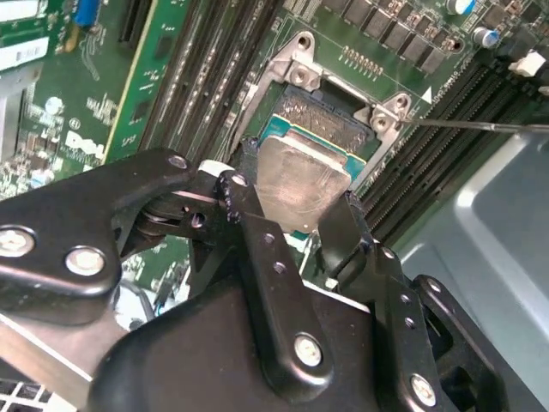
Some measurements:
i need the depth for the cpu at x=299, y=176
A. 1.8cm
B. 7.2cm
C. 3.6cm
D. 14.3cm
D.
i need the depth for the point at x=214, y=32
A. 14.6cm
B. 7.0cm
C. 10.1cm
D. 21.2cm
A.
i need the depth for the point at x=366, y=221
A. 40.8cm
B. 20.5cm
B.
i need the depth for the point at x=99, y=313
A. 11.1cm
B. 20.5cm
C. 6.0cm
C.
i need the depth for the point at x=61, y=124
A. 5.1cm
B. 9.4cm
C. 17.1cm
C.
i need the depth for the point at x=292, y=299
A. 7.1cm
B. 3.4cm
A.
